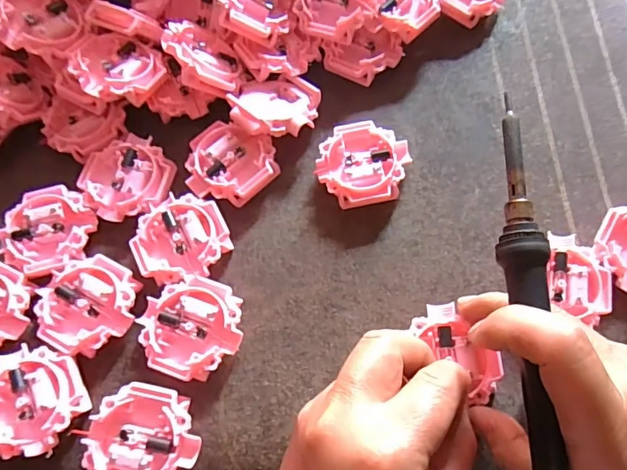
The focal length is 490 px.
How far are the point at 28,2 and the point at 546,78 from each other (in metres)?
0.33

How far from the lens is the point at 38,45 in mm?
317

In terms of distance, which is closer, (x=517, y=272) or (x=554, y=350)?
(x=554, y=350)

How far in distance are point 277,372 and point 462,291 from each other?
11.2cm

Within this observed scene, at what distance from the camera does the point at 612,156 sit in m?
0.28

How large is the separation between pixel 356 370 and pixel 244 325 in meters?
0.09

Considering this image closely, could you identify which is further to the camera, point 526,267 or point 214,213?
point 214,213

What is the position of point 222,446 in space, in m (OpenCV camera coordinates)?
(-0.046, 0.109, 0.256)

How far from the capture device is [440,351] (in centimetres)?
24.7

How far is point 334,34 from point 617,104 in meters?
0.19

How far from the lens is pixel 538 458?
0.603ft

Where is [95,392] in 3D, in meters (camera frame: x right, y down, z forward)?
(-0.114, 0.084, 0.275)

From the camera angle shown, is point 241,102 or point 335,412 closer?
point 335,412

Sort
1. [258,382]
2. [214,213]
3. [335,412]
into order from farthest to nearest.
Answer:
[214,213] → [258,382] → [335,412]

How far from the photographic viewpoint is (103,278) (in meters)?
0.29

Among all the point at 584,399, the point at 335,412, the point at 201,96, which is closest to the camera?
the point at 584,399

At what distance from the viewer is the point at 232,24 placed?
12.29 inches

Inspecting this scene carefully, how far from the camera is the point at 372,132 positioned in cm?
29.9

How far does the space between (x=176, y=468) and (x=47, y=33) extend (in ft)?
0.88

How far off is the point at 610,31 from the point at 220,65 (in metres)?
0.26

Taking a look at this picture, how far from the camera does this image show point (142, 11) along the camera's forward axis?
33.0 centimetres

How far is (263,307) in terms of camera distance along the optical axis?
28.1 cm

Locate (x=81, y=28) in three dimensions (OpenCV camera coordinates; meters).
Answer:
(-0.145, -0.130, 0.332)
